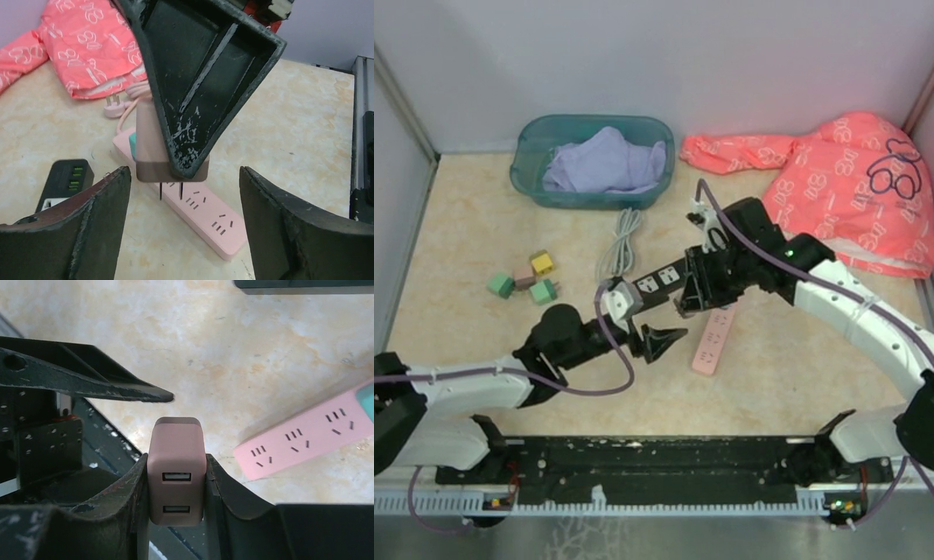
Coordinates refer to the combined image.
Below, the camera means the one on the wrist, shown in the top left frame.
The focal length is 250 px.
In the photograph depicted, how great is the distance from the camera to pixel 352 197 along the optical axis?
13.57 inches

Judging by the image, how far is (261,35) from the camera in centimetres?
10.5

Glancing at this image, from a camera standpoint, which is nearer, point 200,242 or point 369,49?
point 200,242

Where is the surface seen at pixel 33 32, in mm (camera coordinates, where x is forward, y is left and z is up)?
(561, 347, 244)

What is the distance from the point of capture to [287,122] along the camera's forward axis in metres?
0.44

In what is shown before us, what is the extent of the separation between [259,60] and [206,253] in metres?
0.24

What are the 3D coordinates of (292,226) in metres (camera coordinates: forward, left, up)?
(0.077, -0.032, -0.026)

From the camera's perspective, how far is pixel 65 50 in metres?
0.51

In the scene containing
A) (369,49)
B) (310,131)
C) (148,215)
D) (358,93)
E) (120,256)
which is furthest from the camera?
(369,49)

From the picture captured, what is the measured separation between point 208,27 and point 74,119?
15.34 inches

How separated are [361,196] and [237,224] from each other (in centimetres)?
18.7

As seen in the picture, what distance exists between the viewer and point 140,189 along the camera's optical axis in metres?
0.35

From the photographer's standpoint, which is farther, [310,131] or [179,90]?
[310,131]

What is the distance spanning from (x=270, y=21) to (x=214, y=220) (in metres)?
0.23

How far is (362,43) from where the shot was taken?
570 mm

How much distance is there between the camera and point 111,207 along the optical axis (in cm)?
10.9

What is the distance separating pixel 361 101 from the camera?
48.2cm
